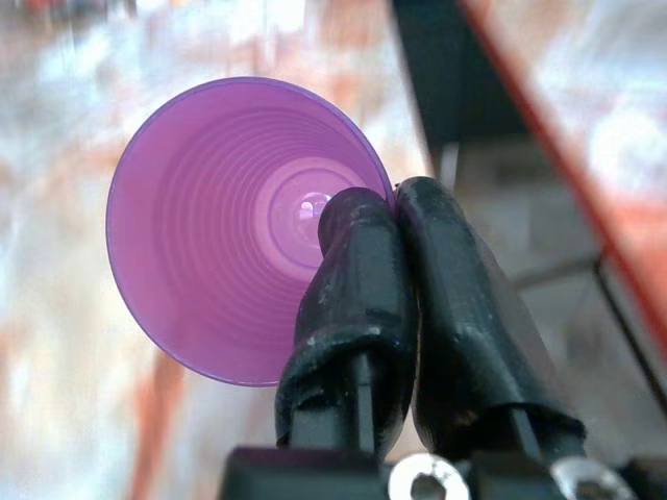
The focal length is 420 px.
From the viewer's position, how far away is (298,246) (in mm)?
161

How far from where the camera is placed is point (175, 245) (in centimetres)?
13.4

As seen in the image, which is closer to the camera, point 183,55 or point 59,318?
point 59,318

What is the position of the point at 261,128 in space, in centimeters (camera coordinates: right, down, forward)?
(-2.4, -3.5, 13.6)

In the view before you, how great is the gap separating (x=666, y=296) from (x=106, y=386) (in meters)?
0.26

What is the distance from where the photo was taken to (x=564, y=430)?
0.212 ft

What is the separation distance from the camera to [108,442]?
6.85 inches

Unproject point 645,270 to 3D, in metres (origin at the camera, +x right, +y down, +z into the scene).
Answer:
(0.139, 0.015, 0.188)

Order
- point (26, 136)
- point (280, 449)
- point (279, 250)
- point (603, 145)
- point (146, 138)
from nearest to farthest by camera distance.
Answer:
point (280, 449)
point (146, 138)
point (279, 250)
point (603, 145)
point (26, 136)

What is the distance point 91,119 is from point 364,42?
0.31m

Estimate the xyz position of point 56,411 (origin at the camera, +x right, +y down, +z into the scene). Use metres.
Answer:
(-0.127, 0.080, 0.190)

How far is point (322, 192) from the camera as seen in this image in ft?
0.52

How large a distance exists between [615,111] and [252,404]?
0.26 meters

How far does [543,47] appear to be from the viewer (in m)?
0.34

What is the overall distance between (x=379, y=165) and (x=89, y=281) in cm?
22.1

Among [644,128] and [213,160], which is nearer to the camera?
[213,160]

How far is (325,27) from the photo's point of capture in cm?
53.8

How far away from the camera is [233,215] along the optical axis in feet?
0.49

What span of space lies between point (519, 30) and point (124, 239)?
389mm

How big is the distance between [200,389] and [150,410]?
2.3 centimetres

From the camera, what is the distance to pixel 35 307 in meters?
0.25

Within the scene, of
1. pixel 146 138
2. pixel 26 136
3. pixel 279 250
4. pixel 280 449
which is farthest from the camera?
pixel 26 136
